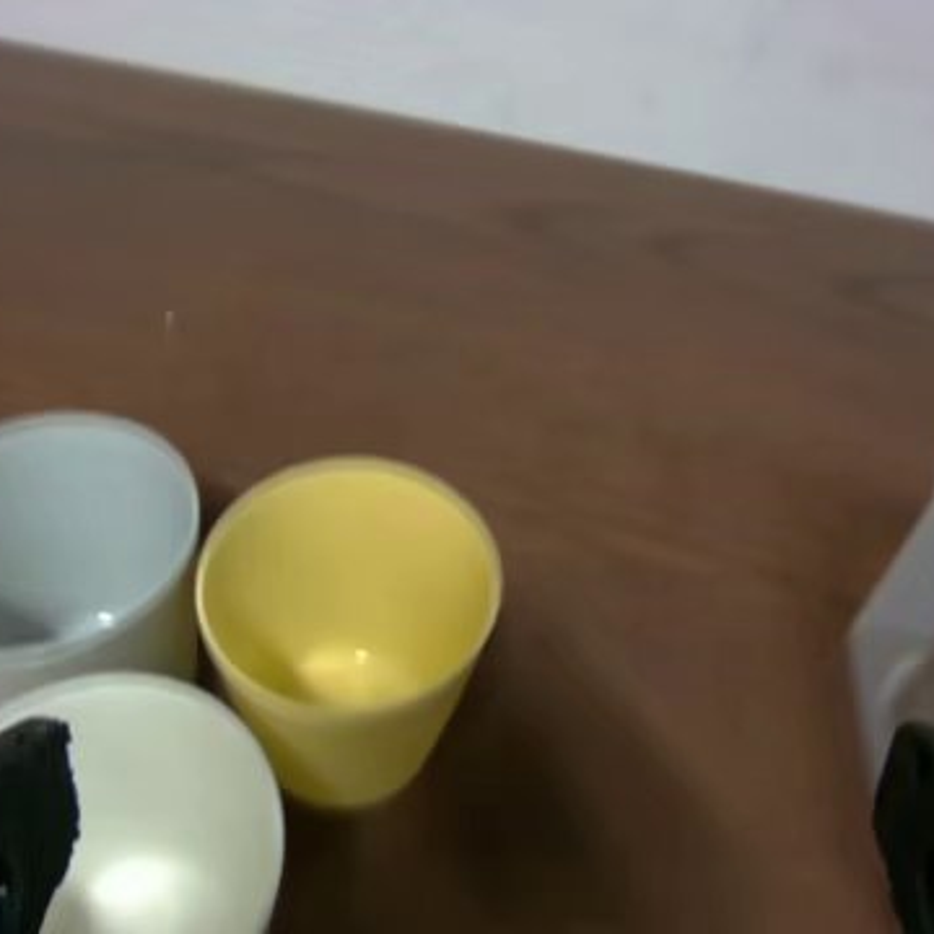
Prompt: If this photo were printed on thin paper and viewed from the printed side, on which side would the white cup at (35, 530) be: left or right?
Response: left

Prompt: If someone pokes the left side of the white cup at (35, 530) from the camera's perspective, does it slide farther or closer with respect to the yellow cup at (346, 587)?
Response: closer

